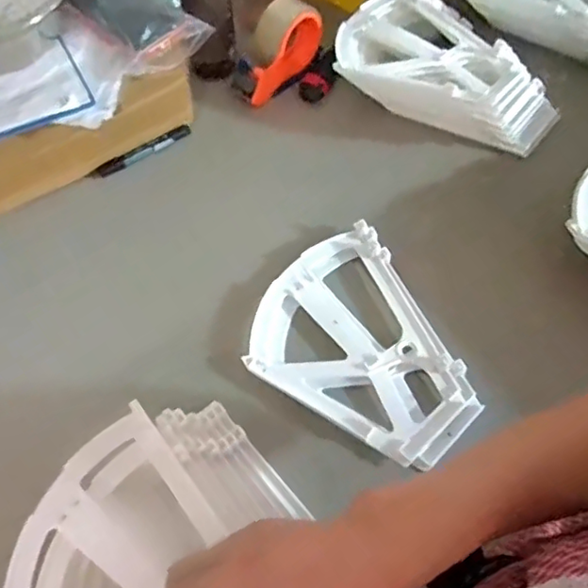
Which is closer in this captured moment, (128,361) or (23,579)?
(23,579)

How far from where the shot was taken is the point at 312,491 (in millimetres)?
543

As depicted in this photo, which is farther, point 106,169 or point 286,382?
point 106,169

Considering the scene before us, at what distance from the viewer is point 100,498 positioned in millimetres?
495

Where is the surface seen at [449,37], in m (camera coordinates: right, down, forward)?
(0.217, -0.354, 0.852)

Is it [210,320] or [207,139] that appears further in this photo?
[207,139]

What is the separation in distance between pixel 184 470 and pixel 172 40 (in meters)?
0.49

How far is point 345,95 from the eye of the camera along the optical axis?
0.83 m

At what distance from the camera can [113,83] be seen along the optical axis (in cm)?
67.0

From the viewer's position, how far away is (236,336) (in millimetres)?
637

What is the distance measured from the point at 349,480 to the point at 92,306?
1.182 feet

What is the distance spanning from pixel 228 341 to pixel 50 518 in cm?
24.9

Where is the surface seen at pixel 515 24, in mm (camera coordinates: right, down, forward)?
(317, -381, 877)

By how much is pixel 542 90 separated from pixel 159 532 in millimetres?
724

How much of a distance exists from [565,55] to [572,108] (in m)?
0.08

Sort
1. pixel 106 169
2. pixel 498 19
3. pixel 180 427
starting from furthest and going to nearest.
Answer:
pixel 498 19 → pixel 106 169 → pixel 180 427

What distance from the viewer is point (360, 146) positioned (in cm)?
83.8

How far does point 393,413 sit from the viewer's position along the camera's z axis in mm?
582

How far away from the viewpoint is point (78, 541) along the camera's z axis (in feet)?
1.55

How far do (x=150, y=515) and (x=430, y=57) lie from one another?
25.69 inches

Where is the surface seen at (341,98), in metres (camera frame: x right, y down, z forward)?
(0.065, -0.267, 0.836)

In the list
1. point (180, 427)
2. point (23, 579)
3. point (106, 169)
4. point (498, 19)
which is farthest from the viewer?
point (498, 19)

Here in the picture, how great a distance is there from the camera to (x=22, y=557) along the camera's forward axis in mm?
458
